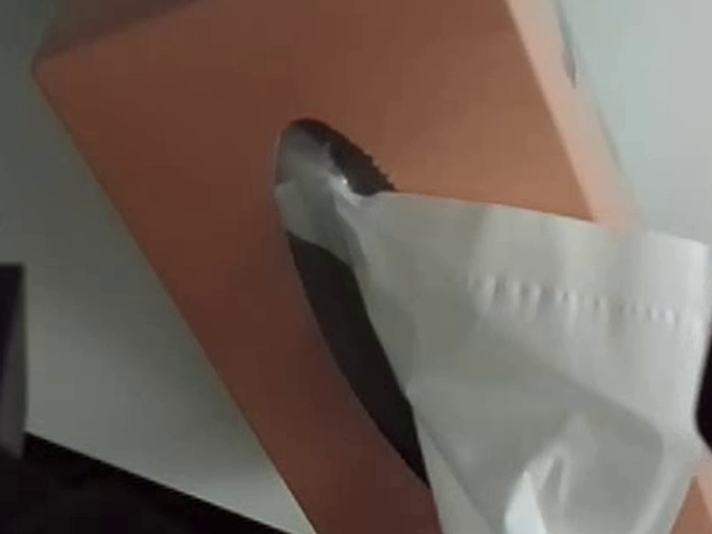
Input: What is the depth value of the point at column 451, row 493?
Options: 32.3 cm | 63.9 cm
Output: 32.3 cm
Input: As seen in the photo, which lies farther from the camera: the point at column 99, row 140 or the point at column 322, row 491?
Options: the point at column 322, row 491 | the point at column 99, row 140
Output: the point at column 322, row 491
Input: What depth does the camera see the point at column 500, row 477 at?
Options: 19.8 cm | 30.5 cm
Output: 30.5 cm
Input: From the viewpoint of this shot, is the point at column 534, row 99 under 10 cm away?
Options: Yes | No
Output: No
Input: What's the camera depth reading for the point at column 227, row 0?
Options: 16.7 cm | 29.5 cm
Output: 29.5 cm
